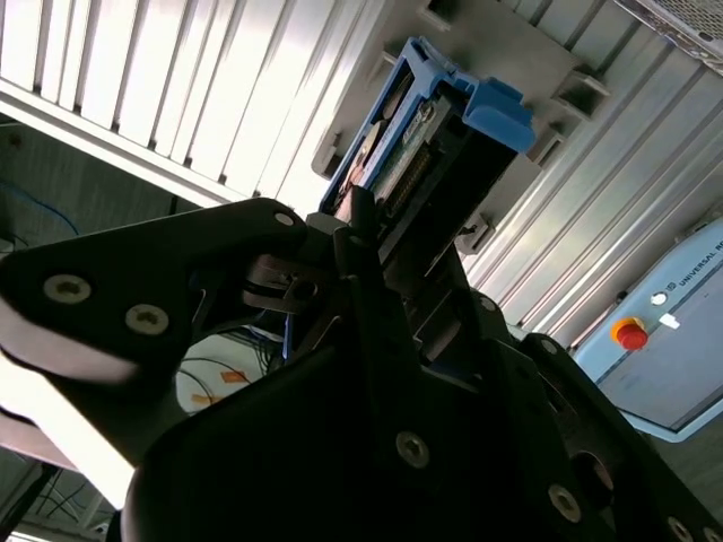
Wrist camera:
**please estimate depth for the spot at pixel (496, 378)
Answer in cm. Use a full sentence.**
The camera sees the spot at pixel (496, 378) at a depth of 9.2 cm.

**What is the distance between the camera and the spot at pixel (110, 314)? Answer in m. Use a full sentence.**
The camera is separated from the spot at pixel (110, 314) by 0.069 m.

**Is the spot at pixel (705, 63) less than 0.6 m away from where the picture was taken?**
yes

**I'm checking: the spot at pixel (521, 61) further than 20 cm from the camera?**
yes

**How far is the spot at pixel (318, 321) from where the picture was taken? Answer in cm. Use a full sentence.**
In this image, the depth of the spot at pixel (318, 321) is roughly 11.2 cm.

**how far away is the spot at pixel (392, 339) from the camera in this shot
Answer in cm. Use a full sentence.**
Looking through the camera, the spot at pixel (392, 339) is about 8.6 cm away.

